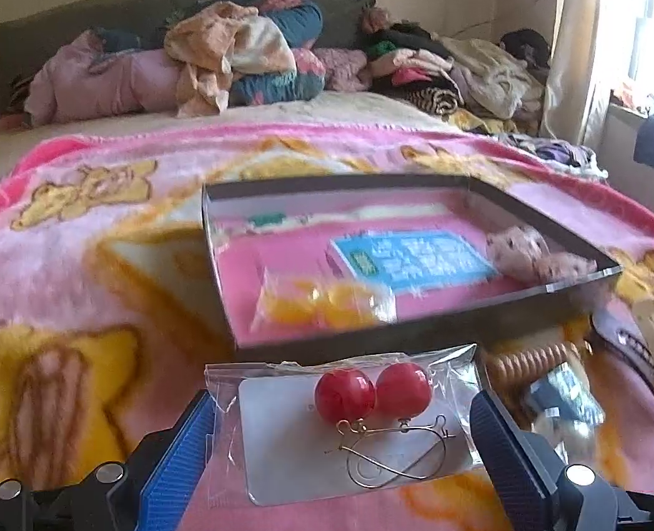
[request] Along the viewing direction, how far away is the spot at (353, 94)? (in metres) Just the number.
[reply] 1.48
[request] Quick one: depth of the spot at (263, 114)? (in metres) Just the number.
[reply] 0.98
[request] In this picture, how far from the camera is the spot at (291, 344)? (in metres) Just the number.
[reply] 0.16
